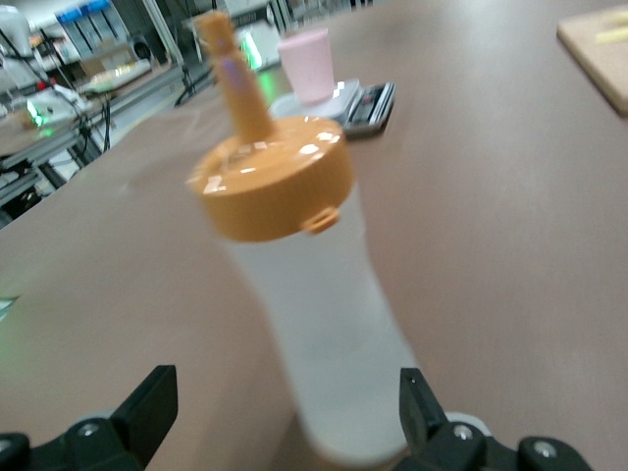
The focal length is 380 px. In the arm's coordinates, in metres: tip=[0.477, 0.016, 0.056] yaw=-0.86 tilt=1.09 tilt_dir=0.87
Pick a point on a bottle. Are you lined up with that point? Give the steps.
Bottle: at (315, 325)
Spot straight below the gripper: (330, 441)
Error right in the picture ~ 0.013 m (measured in the arm's xy plane; from this camera angle, the point appears left of the landing spot)
Error up in the picture ~ 0.020 m
Picture right, in the arm's axes = (cos(yaw), sin(yaw)) = (cos(-0.86), sin(-0.86)) = (0.652, -0.758)
Picture up, in the arm's axes = (-sin(yaw), cos(yaw)) = (0.758, 0.652)
Move = error right * picture right + error up * picture up = 0.013 * (0.652, -0.758) + 0.020 * (0.758, 0.652) = (0.024, 0.003) m
Goal = tip + move = (0.477, 0.016) + (0.024, 0.003) = (0.501, 0.019) m
Length of the move = sqrt(0.024**2 + 0.003**2) = 0.024 m
Lined up (within 0.02 m)? 0.024 >= 0.02, so no
